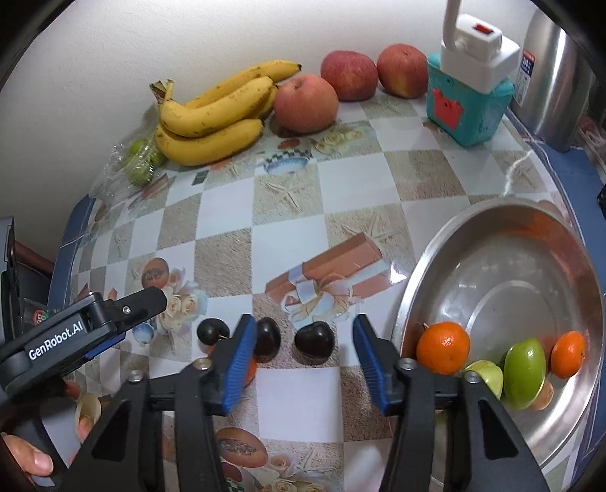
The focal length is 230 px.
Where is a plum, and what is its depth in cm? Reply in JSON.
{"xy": [314, 340], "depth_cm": 14.0}
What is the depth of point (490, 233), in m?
0.14
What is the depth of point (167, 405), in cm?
5.9
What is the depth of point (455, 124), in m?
0.17
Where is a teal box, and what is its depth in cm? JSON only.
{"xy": [466, 110], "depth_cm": 14.0}
